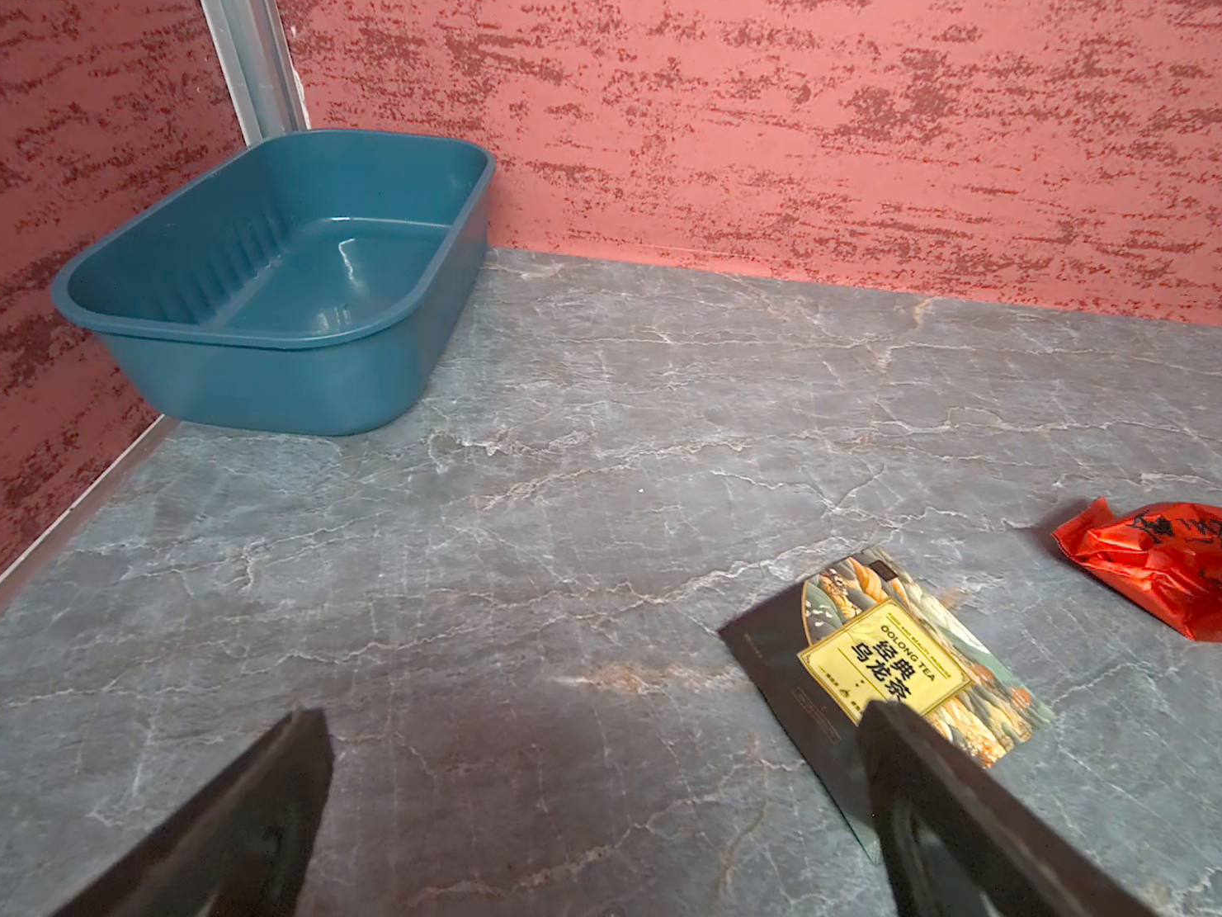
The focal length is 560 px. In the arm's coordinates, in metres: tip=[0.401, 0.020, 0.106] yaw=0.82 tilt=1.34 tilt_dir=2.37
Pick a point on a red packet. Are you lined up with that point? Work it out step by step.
Red packet: pixel (1214, 569)
Where the gripper would land if lowered vertically: (574, 887)
Error right in the picture ≈ 0.242 m
Error up in the picture ≈ 0.086 m
Picture right, in the arm's axes = (cos(yaw), sin(yaw)) = (cos(0.82), sin(0.82)) = (0.682, 0.731)
Picture up, in the arm's axes = (-sin(yaw), cos(yaw)) = (-0.731, 0.682)
Move = error right × picture right + error up × picture up = 0.242 × (0.682, 0.731) + 0.086 × (-0.731, 0.682) = (0.102, 0.236) m
New position = tip + move = (0.401, 0.020) + (0.102, 0.236) = (0.503, 0.256) m
Length of the move = √(0.102² + 0.236²) = 0.257 m
Lined up (within 0.02 m)? 0.257 ≥ 0.02, so no
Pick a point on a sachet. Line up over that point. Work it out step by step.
Sachet: pixel (892, 656)
Where the gripper would land if lowered vertically: (574, 887)
Error right in the picture ≈ 0.117 m
Error up in the picture ≈ 0.064 m
Picture right, in the arm's axes = (cos(yaw), sin(yaw)) = (cos(0.82), sin(0.82)) = (0.682, 0.731)
Picture up, in the arm's axes = (-sin(yaw), cos(yaw)) = (-0.731, 0.682)
Move = error right × picture right + error up × picture up = 0.117 × (0.682, 0.731) + 0.064 × (-0.731, 0.682) = (0.033, 0.129) m
New position = tip + move = (0.401, 0.020) + (0.033, 0.129) = (0.434, 0.149) m
Length of the move = √(0.033² + 0.129²) = 0.133 m
Lined up to begin with (within 0.02 m)? 0.133 ≥ 0.02, so no
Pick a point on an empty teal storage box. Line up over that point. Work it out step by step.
Empty teal storage box: pixel (274, 382)
Where the gripper would land if lowered vertically: (574, 887)
Error right in the picture ≈ -0.138 m
Error up in the picture ≈ 0.156 m
Picture right, in the arm's axes = (cos(yaw), sin(yaw)) = (cos(0.82), sin(0.82)) = (0.682, 0.731)
Picture up, in the arm's axes = (-sin(yaw), cos(yaw)) = (-0.731, 0.682)
Move = error right × picture right + error up × picture up = -0.138 × (0.682, 0.731) + 0.156 × (-0.731, 0.682) = (-0.208, 0.006) m
New position = tip + move = (0.401, 0.020) + (-0.208, 0.006) = (0.193, 0.026) m
Length of the move = √((-0.208)² + 0.006²) = 0.208 m
Lined up to begin with (within 0.02 m)? 0.208 ≥ 0.02, so no
